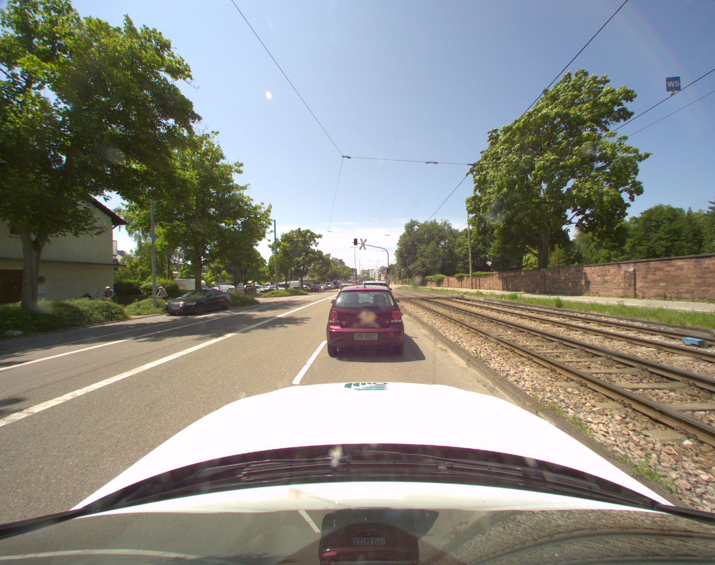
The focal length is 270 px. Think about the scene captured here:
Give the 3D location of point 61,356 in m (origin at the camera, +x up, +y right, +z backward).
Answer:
(-1.72, -6.94, -6.16)

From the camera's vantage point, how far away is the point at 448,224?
70.0m

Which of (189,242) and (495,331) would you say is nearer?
(495,331)

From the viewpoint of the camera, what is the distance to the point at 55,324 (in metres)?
10.2

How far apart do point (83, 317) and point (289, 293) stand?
86.3 ft

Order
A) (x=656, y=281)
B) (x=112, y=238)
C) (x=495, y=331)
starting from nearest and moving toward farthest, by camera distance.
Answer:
(x=495, y=331) → (x=656, y=281) → (x=112, y=238)

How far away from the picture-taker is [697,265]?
11.8 meters

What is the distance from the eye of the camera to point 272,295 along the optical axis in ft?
118

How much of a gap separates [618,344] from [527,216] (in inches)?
616

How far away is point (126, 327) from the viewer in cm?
1110

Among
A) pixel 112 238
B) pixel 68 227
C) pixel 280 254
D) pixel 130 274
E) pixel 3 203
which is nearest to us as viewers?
pixel 3 203

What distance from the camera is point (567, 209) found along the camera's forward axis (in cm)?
2565

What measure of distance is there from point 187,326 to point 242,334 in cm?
424

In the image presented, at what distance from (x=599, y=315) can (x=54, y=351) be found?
1709cm

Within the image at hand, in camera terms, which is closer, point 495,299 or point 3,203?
point 3,203

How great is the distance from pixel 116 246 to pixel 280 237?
23310mm

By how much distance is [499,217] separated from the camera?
21.5 m

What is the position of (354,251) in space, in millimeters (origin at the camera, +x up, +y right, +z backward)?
(7000, -1832, -65171)

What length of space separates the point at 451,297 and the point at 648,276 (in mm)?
12270

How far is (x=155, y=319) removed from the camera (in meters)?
13.5

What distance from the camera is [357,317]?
5324mm

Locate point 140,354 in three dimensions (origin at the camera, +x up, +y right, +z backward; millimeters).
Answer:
(-1617, -4929, -5933)

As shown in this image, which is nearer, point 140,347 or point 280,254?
point 140,347
